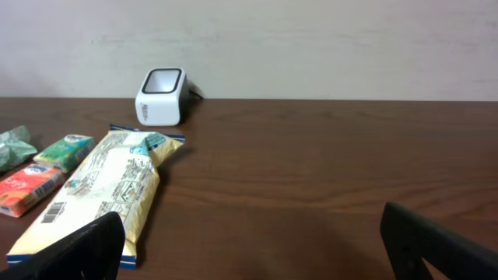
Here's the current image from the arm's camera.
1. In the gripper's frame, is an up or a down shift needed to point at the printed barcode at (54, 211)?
Down.
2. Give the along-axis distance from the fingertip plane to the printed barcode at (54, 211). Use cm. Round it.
15 cm.
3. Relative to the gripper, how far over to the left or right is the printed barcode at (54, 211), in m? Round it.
Left: 0.22 m.
